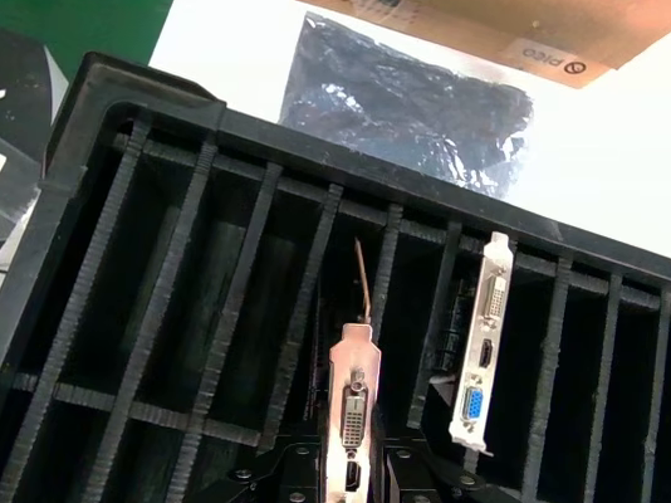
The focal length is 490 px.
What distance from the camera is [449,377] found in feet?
0.957

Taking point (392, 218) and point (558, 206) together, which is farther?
point (558, 206)

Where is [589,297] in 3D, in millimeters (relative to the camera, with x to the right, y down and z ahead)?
(169, 30, 332)

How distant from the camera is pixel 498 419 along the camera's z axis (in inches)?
13.30

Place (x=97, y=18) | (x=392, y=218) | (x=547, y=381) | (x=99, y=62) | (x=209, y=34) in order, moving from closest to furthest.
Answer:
(x=99, y=62)
(x=392, y=218)
(x=547, y=381)
(x=209, y=34)
(x=97, y=18)

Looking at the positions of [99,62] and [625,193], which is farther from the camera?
[625,193]

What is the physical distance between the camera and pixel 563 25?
41.6cm

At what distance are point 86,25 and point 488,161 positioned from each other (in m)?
1.015

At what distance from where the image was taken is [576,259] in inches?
12.19

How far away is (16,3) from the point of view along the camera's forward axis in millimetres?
1029

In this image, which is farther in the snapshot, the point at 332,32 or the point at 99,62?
the point at 332,32

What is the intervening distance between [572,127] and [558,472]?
330 millimetres

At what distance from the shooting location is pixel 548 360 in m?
0.318

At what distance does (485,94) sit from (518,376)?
0.271 m

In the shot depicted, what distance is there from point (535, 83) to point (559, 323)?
0.281 meters

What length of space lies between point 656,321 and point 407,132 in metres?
0.241

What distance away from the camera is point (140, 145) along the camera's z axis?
243 millimetres

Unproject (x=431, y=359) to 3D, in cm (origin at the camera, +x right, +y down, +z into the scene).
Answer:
(5.5, 6.2, 28.7)

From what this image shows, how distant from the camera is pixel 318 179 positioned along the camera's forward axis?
0.877 ft

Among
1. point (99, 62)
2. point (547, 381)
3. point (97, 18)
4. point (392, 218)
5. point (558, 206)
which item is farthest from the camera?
point (97, 18)

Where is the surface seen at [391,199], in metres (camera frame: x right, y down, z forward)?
(0.031, -0.029, 0.274)

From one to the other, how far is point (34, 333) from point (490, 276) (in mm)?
237

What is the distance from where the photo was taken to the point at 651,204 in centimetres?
50.2
